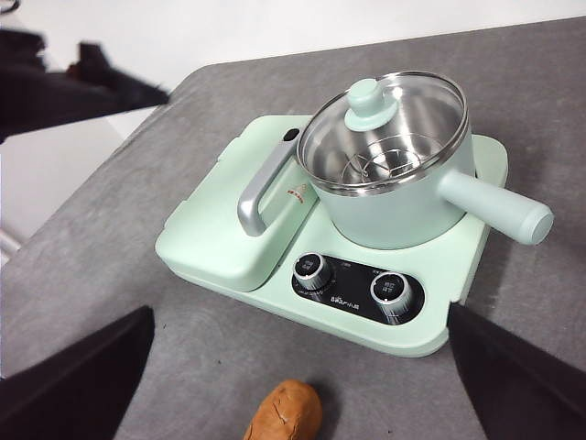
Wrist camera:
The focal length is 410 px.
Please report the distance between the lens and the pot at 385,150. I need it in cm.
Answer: Approximately 39.4 centimetres.
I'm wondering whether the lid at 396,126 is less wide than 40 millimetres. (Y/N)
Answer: N.
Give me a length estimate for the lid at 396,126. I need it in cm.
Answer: Approximately 15.2 centimetres.
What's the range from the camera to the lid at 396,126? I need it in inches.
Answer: Approximately 15.4 inches.
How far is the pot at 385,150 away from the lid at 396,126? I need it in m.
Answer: Approximately 0.025 metres.
